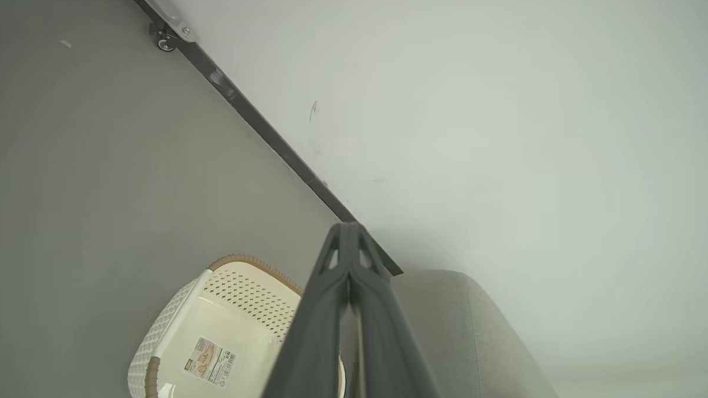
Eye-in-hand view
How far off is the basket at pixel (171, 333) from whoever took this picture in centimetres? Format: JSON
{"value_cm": 31.3}
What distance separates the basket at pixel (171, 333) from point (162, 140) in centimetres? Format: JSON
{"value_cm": 44.2}
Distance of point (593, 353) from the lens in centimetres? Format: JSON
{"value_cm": 123.8}
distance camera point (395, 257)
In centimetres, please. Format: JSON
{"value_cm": 109.6}
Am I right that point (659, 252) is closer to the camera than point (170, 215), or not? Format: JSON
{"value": false}
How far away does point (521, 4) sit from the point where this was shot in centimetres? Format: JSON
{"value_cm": 55.3}
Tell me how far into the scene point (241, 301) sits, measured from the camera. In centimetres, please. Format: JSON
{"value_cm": 55.6}
